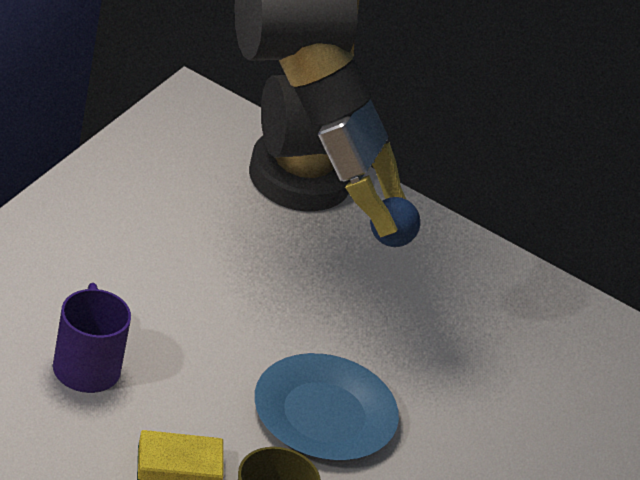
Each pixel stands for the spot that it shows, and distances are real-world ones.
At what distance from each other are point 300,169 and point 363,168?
335 millimetres

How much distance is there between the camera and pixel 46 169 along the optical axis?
10.115 ft

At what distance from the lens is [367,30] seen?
14.180ft

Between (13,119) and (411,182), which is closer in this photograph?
(13,119)

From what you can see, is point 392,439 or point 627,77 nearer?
point 392,439

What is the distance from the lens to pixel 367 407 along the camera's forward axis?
2.52m

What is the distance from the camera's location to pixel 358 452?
244.9 centimetres

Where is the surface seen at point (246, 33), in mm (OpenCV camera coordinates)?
(-80, -225, 2420)

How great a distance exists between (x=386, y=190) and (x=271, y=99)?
273 mm

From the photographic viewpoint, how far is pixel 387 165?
2.52 metres

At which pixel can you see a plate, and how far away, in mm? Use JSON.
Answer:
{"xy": [326, 406], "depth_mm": 2507}

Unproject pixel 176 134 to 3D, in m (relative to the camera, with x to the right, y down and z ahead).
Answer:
(-0.183, -0.135, 2.829)

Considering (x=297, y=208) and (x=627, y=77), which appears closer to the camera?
(x=297, y=208)

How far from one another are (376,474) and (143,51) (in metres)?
1.83

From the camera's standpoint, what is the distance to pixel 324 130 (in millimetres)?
2417

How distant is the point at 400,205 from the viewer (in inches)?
97.59

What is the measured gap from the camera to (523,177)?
4.07 metres

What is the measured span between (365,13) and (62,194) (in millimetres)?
1757
